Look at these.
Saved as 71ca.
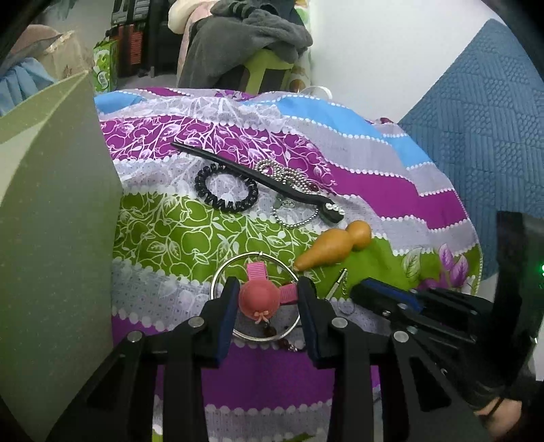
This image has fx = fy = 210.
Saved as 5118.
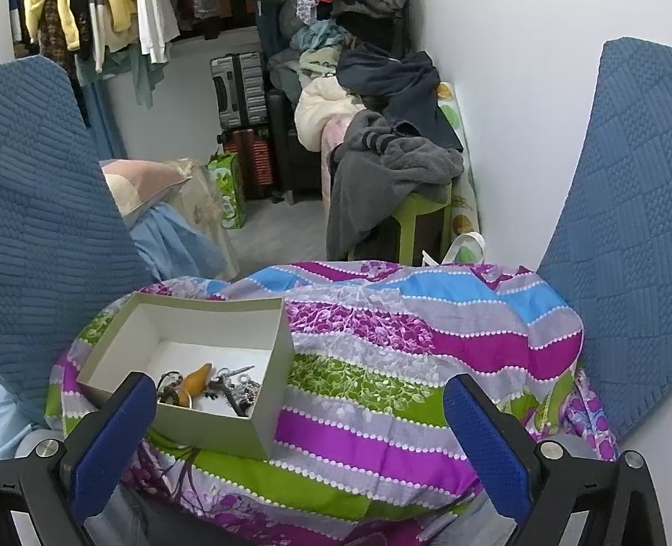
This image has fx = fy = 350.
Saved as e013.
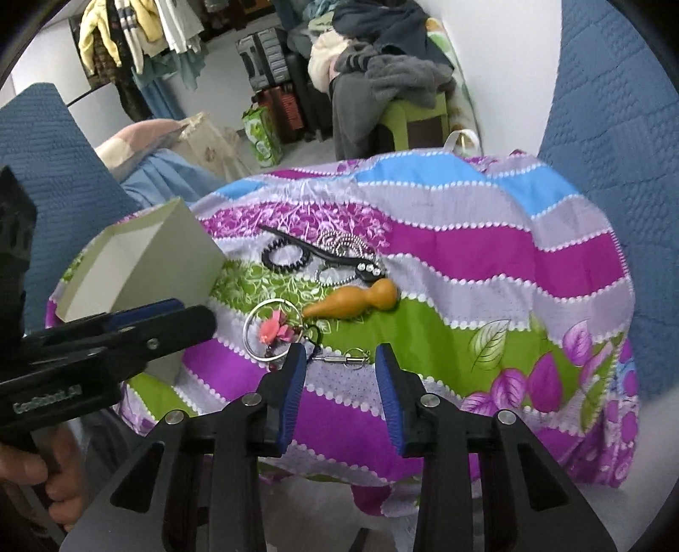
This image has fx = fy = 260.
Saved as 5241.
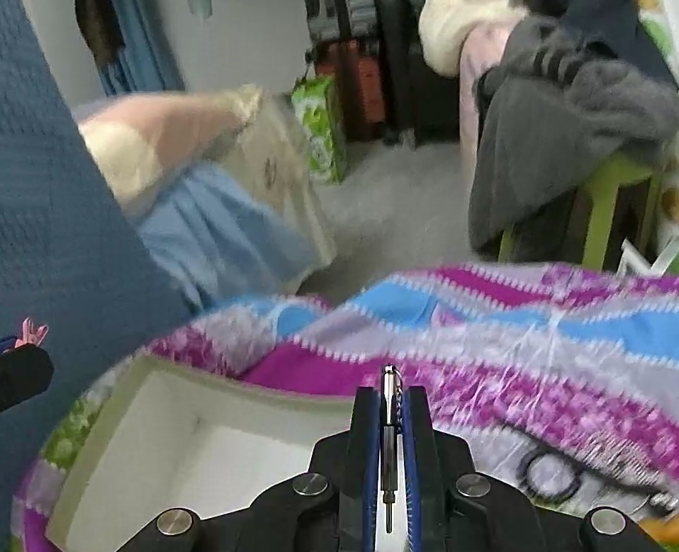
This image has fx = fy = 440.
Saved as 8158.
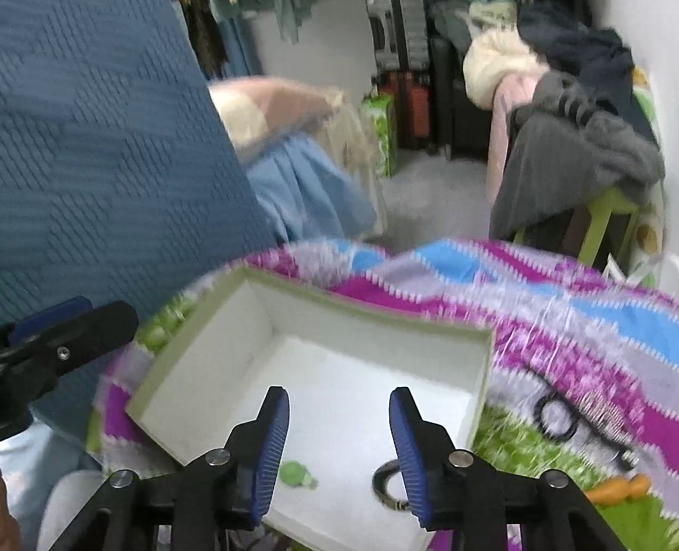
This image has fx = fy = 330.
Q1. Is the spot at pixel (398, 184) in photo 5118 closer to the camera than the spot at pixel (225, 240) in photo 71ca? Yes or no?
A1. No

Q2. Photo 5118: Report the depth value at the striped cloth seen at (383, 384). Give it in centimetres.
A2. 45.6 cm

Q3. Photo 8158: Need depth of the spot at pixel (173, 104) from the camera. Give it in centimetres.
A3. 26.9 cm

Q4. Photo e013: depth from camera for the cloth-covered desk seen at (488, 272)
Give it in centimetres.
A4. 22.0 cm

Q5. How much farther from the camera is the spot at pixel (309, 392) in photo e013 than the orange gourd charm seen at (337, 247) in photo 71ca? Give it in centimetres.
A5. 3.9 cm

